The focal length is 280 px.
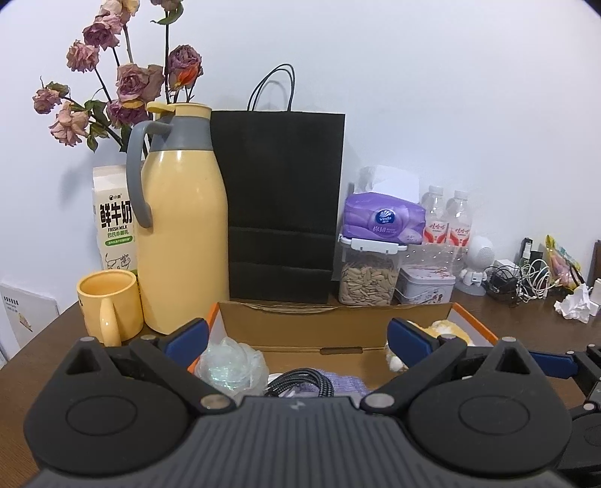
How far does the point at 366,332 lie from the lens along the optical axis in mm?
353

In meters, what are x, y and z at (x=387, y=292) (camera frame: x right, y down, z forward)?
(0.156, 0.071, 0.470)

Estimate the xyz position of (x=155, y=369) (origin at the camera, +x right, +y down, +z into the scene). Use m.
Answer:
(-0.042, 0.035, 0.070)

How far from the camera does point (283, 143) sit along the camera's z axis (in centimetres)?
42.9

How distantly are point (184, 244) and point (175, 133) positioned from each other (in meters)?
0.141

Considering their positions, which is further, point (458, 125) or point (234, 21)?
point (458, 125)

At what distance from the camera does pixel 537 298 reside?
1.720ft

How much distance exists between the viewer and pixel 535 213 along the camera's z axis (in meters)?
0.568

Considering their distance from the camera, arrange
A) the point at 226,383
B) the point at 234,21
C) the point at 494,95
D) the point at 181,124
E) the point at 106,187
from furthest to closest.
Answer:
1. the point at 494,95
2. the point at 234,21
3. the point at 106,187
4. the point at 181,124
5. the point at 226,383

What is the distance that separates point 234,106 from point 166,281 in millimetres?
374

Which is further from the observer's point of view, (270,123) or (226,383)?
(270,123)

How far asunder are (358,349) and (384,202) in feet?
0.768

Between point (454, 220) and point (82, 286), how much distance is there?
69.3cm

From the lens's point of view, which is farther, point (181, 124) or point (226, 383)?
point (181, 124)

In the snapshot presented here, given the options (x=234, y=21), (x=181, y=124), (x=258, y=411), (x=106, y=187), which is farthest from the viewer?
(x=234, y=21)

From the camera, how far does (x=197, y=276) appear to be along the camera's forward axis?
34.6 centimetres

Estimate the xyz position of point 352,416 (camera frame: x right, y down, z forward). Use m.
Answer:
(0.012, 0.037, 0.054)

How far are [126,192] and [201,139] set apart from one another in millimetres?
183

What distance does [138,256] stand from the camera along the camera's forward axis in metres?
0.335

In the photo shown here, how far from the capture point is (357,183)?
0.531 meters

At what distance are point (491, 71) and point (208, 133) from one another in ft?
2.209

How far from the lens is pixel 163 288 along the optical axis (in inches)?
13.13

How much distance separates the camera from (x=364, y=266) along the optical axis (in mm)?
467
